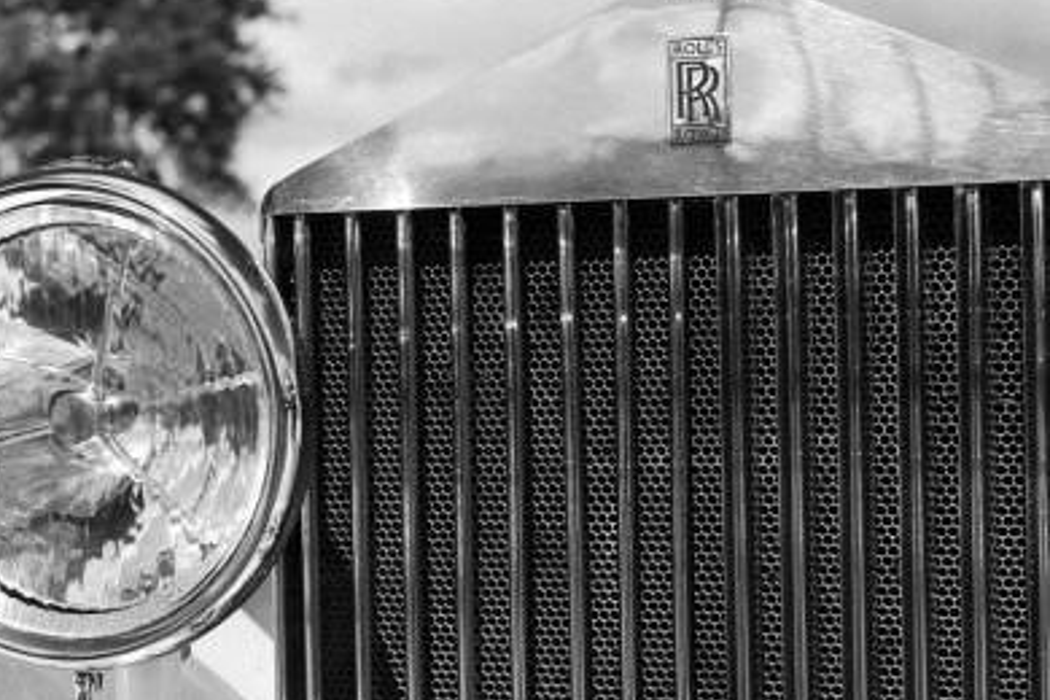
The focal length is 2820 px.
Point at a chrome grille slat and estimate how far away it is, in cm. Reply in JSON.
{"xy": [914, 585], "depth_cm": 157.4}
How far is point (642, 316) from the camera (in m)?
1.619
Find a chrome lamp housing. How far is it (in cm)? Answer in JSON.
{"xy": [76, 418], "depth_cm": 152.2}
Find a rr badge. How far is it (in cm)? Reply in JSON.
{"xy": [698, 90], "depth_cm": 158.8}
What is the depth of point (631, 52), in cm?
161.6
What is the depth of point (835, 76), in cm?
158.9
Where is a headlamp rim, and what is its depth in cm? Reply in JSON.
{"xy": [278, 410], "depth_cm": 149.3}
